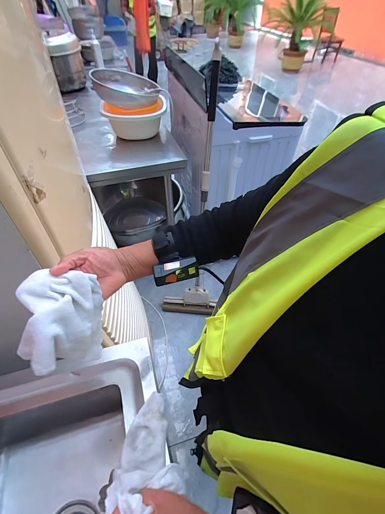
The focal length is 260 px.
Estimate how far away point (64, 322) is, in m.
0.312
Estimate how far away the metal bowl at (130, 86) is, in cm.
116.7
